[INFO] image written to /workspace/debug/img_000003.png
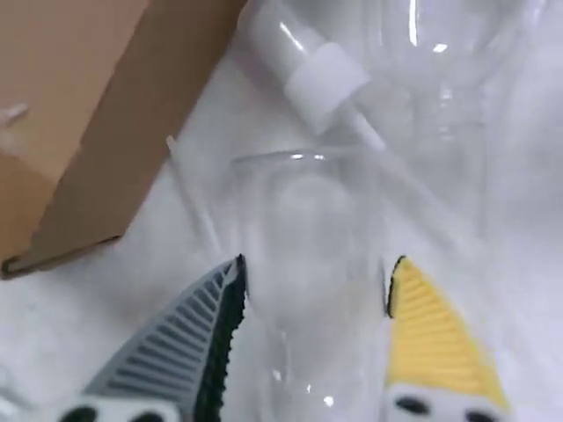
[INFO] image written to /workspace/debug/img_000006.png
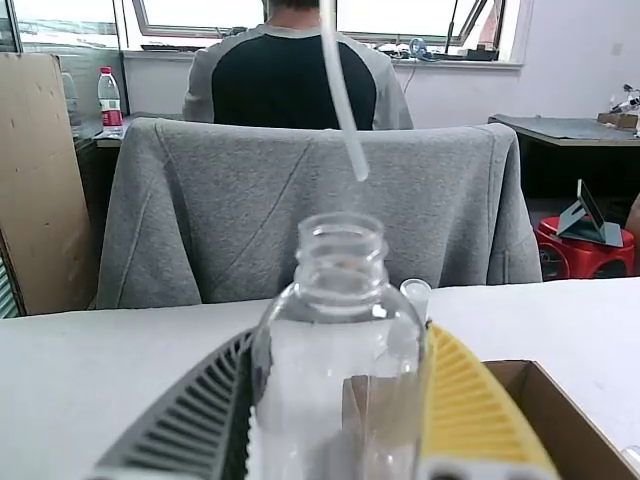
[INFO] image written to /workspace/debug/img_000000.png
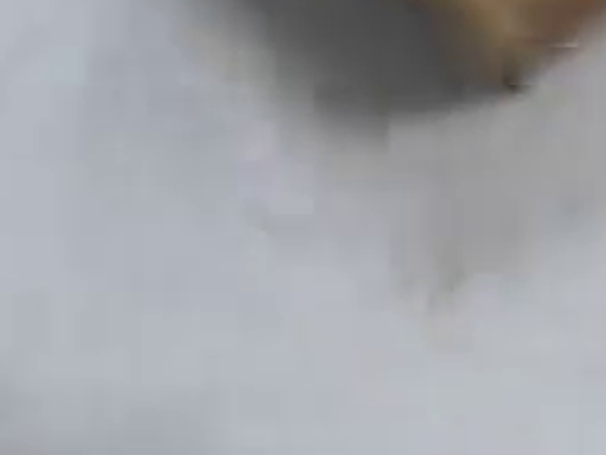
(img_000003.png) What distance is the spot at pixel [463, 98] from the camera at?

Depth: 0.125 meters.

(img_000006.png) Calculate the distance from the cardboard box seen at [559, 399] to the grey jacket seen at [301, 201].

About 0.310 meters, straight-line.

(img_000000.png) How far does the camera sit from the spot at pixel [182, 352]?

Somewhere near 0.219 meters.

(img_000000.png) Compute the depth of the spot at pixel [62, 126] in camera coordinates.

0.223 meters or so.

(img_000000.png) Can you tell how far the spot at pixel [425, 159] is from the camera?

Approximately 0.208 meters.

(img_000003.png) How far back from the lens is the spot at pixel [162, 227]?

Roughly 0.147 meters.

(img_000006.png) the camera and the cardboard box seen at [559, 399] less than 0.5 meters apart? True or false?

True.

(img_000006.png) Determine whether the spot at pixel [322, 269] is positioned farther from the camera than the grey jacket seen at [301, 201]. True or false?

False.

